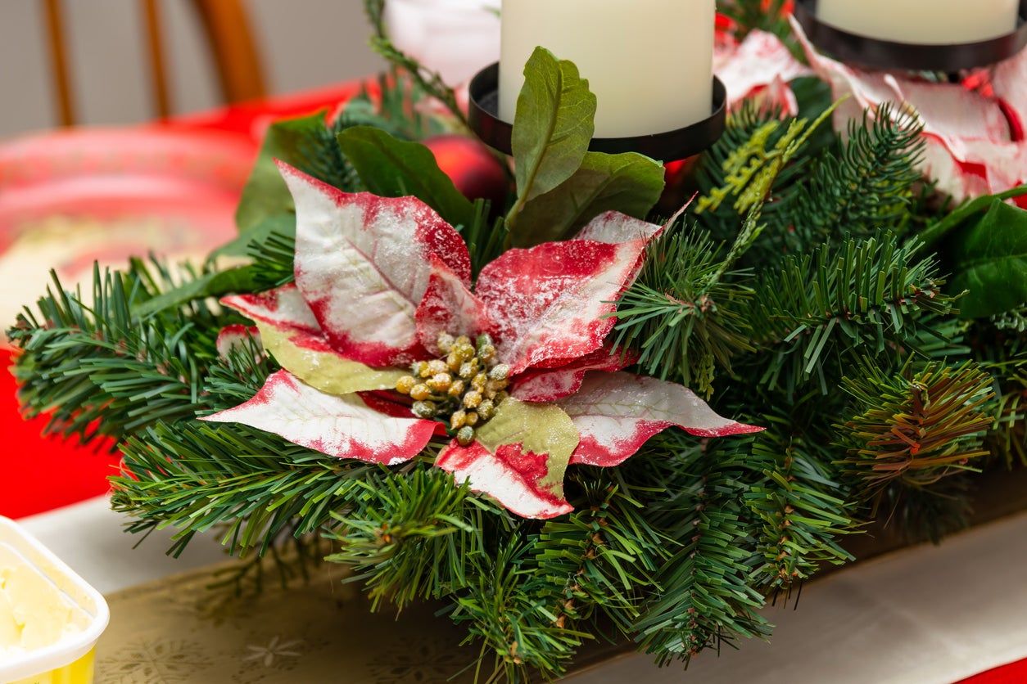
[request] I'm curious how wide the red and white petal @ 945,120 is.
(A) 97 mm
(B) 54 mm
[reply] (B) 54 mm
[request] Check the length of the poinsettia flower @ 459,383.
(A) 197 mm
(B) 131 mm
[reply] (A) 197 mm
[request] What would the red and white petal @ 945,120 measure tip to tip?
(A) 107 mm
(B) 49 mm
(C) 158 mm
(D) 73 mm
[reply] (A) 107 mm
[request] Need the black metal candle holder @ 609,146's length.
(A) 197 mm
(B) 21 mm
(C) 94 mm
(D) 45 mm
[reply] (C) 94 mm
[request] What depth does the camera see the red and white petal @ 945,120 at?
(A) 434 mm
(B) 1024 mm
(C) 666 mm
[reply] (C) 666 mm
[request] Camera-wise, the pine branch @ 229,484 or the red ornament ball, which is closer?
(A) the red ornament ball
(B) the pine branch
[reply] (B) the pine branch
